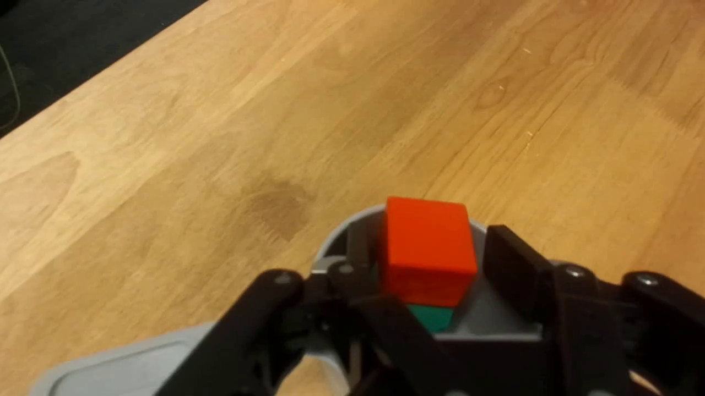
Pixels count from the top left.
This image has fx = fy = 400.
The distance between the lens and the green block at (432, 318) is 16 cm.
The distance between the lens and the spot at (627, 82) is 28 cm.
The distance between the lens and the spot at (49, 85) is 105 cm.
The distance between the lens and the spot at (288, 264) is 21 cm.
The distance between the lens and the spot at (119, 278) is 20 cm.
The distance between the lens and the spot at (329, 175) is 23 cm.
